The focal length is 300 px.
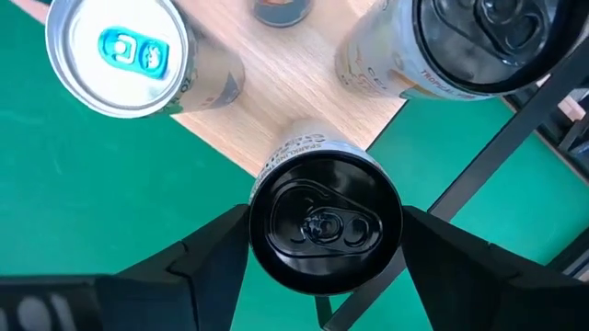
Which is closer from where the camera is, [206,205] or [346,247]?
[346,247]

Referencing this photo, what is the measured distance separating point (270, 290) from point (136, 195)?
0.558 ft

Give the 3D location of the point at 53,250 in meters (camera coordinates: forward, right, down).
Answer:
(0.315, -0.260, 0.089)

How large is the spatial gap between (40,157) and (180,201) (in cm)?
14.2

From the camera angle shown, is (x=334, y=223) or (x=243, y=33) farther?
(x=243, y=33)

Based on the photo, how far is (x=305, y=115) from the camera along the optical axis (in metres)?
0.25

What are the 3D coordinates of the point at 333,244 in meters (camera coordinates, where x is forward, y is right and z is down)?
(0.099, 0.012, 0.026)

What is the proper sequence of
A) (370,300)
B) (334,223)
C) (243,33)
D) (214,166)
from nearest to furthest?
(334,223)
(370,300)
(243,33)
(214,166)

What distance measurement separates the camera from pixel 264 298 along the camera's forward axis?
31.8cm

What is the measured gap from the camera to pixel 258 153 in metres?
0.25

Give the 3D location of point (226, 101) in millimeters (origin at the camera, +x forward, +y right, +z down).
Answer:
(216, -51, -48)

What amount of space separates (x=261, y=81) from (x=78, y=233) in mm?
257

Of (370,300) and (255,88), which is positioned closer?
(370,300)

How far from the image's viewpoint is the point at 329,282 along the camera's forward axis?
99 mm

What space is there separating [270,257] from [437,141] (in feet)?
0.84

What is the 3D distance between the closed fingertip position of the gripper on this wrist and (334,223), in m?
0.01

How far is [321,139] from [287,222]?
3.6cm

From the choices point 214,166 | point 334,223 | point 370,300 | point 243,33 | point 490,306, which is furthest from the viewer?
point 214,166

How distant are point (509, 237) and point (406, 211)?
11.92 inches

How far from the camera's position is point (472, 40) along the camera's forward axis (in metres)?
0.09

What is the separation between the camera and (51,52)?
110 millimetres

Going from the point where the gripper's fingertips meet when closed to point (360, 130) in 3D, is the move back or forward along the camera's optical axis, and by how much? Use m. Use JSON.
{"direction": "forward", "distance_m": 0.141}

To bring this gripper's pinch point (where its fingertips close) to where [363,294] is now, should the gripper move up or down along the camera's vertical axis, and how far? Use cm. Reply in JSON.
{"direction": "down", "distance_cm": 3.7}

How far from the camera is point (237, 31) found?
22.9 cm

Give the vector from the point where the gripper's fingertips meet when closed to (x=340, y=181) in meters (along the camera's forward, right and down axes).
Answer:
(-0.011, 0.004, -0.014)

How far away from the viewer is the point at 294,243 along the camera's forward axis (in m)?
0.10

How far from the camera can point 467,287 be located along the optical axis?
0.225 ft
